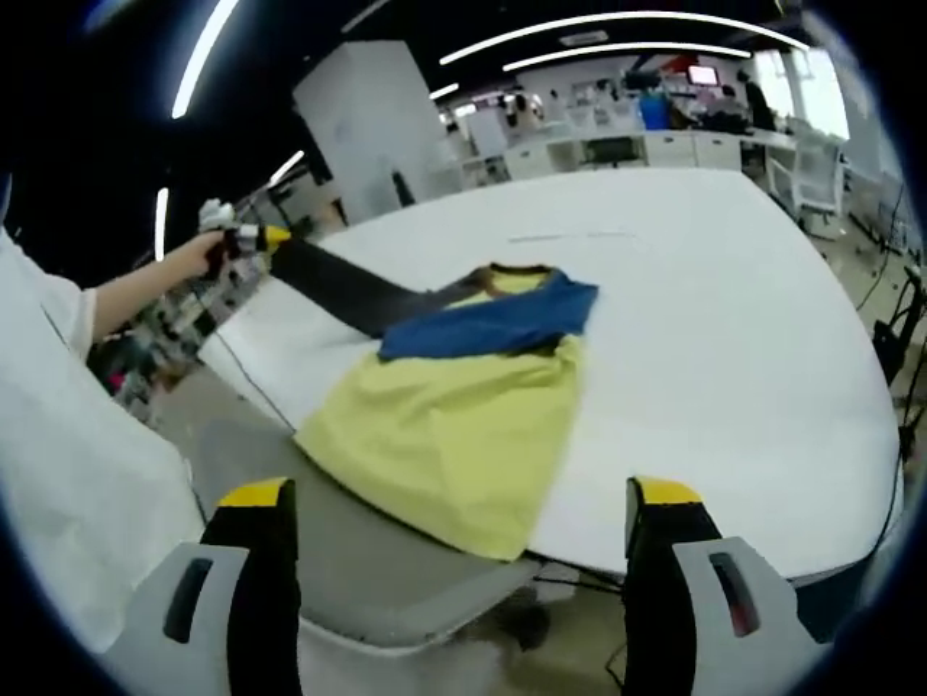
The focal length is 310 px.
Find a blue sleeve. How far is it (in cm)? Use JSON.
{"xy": [516, 322], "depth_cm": 42.1}
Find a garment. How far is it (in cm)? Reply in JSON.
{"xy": [452, 441], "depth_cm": 31.9}
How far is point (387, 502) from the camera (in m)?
0.297
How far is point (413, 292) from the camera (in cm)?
58.2
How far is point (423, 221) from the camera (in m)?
1.109
